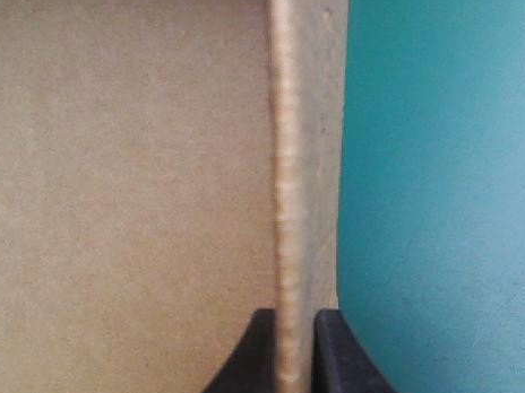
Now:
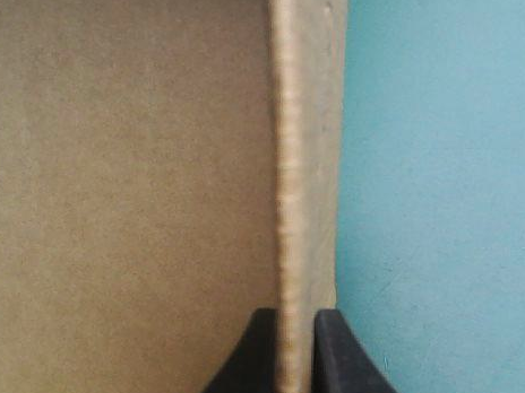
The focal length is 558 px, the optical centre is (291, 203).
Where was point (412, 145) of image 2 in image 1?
out of view
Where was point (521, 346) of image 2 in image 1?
out of view
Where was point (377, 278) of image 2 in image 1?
[501, 291]
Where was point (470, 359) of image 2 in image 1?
out of view
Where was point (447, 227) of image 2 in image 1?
out of view
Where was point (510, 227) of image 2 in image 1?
out of view
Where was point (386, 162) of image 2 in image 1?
[508, 185]
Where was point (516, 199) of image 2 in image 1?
out of view
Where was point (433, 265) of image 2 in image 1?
out of view
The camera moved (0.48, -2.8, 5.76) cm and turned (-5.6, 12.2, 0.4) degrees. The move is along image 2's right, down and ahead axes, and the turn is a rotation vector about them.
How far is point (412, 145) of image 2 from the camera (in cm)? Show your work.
In image 1: out of view, so can't triangulate
Depth ≈ 39.5 cm
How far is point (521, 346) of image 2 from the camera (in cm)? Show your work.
In image 1: out of view, so can't triangulate
Depth ≈ 34.8 cm
